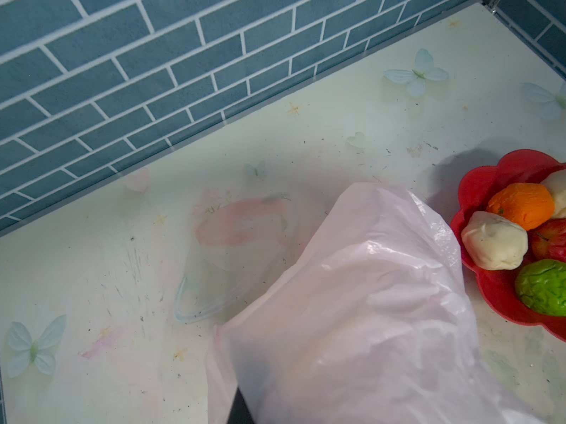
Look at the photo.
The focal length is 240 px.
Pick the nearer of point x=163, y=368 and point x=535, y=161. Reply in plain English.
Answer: Looking at point x=163, y=368 and point x=535, y=161, the camera sits closer to point x=163, y=368.
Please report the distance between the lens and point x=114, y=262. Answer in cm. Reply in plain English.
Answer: The range from the camera to point x=114, y=262 is 39.4 cm.
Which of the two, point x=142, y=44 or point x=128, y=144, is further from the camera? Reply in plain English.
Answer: Of point x=142, y=44 and point x=128, y=144, the one sitting further away is point x=128, y=144.
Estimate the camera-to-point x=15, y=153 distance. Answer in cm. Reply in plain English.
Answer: Measured from the camera, point x=15, y=153 is 33.9 cm away.
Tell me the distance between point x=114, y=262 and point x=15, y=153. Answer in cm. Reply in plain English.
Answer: distance from point x=114, y=262 to point x=15, y=153 is roughly 21.9 cm
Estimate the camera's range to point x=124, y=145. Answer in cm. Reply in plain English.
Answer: Point x=124, y=145 has a depth from the camera of 43.6 cm.
